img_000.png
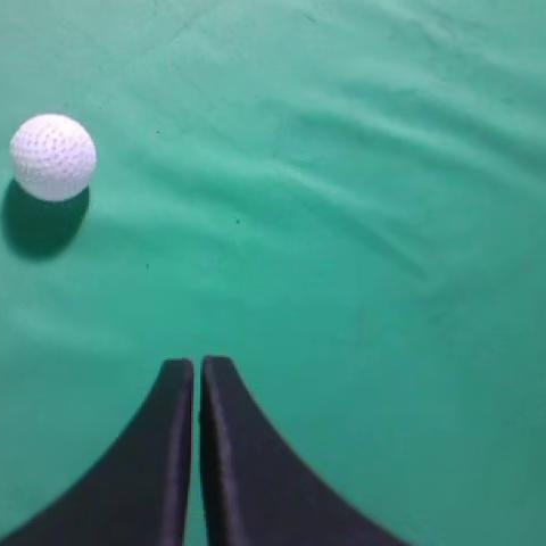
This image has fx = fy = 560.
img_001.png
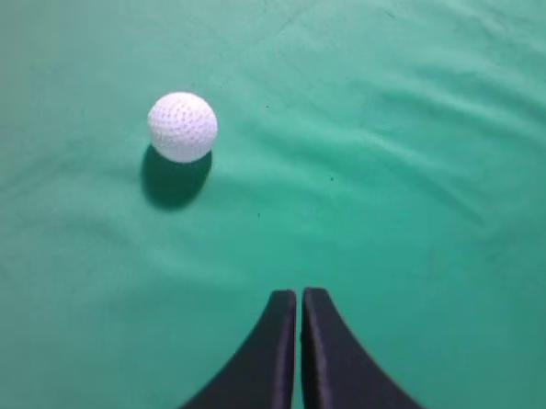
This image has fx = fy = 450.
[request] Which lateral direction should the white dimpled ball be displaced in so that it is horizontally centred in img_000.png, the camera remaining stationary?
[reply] right
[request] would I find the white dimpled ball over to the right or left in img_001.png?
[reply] left
